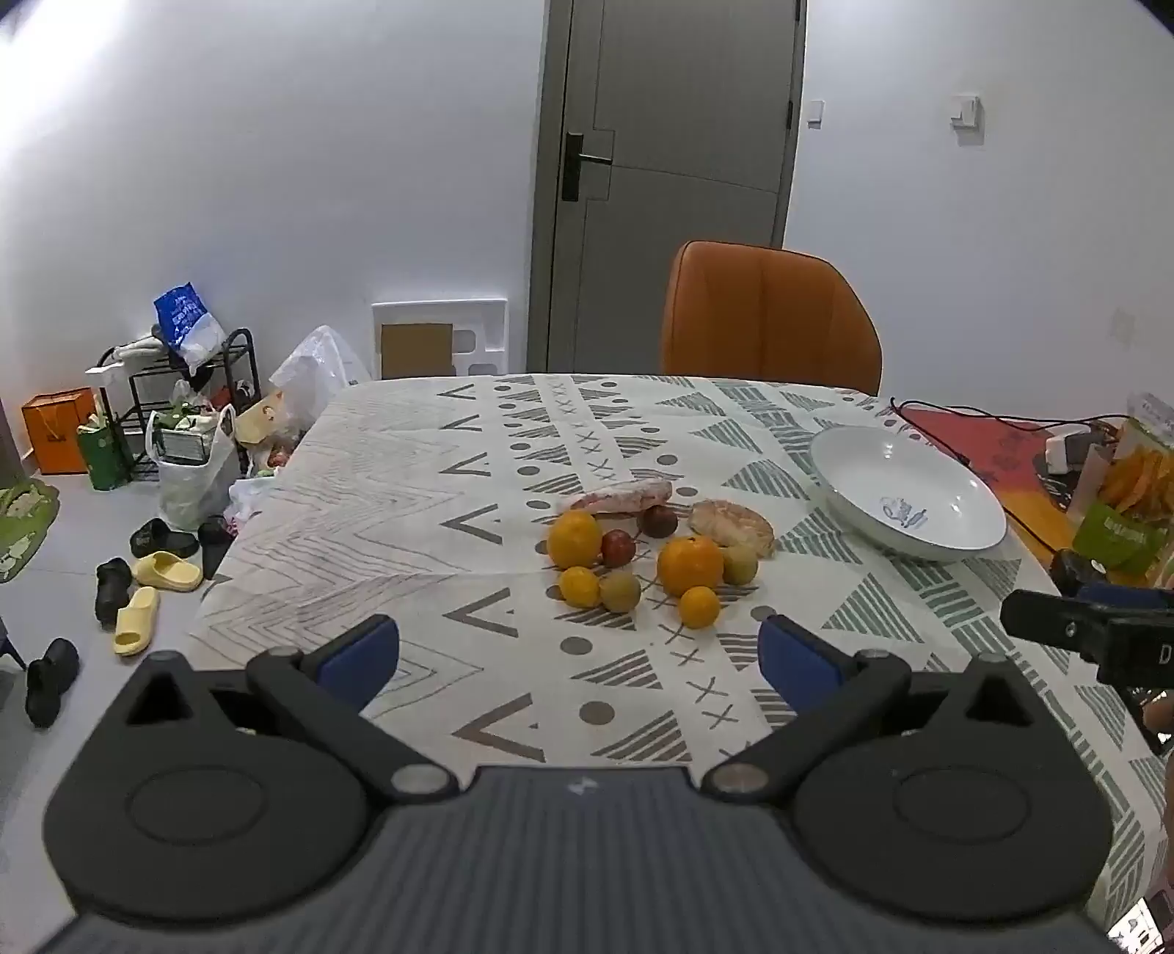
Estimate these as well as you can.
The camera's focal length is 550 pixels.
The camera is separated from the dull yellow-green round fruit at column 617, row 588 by 32.3 centimeters.
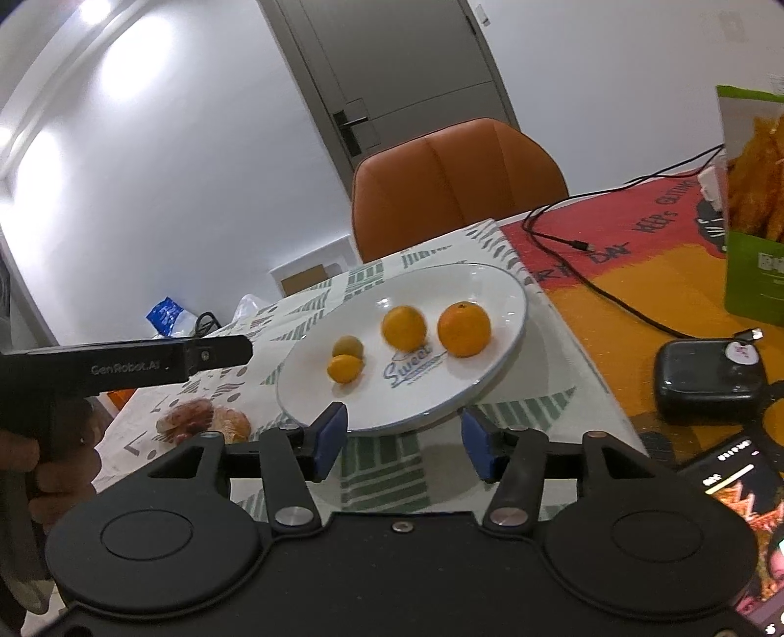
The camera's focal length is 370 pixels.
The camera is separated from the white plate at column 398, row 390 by 27.1 centimeters.
